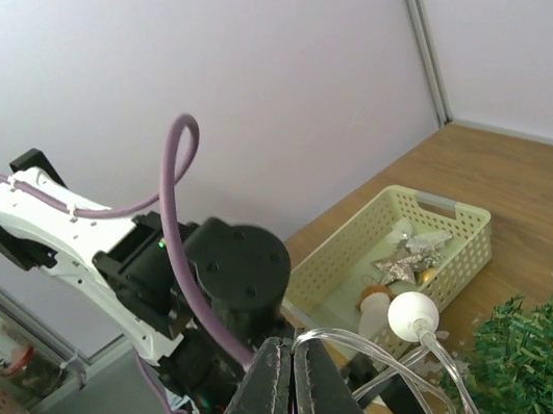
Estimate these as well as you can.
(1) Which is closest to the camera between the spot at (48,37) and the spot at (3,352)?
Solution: spot at (48,37)
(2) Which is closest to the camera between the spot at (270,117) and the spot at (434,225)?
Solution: spot at (434,225)
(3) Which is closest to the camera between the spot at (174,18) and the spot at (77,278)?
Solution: spot at (77,278)
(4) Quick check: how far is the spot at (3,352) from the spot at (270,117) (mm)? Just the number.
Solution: 695
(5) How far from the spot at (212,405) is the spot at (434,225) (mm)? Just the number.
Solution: 455
